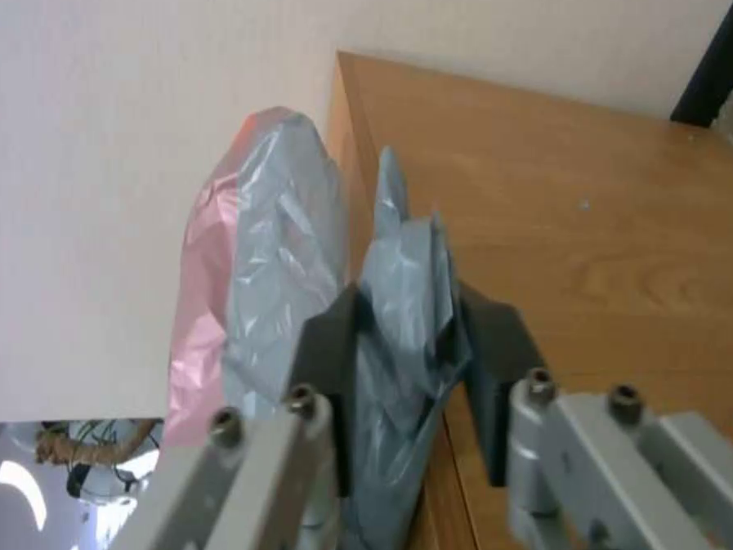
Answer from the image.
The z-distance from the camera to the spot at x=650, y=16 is 40.3 cm.
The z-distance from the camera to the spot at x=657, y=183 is 32.9 cm.
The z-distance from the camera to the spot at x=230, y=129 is 39.2 cm.
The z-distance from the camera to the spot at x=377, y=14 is 36.2 cm.
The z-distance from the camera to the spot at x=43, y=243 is 42.1 cm.
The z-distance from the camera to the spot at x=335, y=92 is 36.8 cm.
